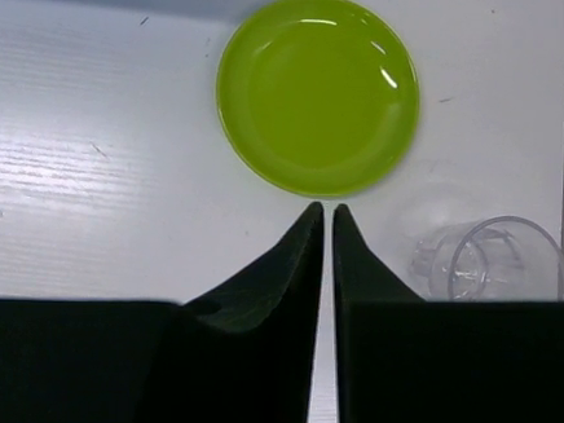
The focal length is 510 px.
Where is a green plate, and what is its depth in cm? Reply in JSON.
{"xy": [317, 93], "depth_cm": 37.8}
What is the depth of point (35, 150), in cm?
33.3
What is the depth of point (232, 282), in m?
0.087
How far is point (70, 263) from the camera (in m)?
0.330
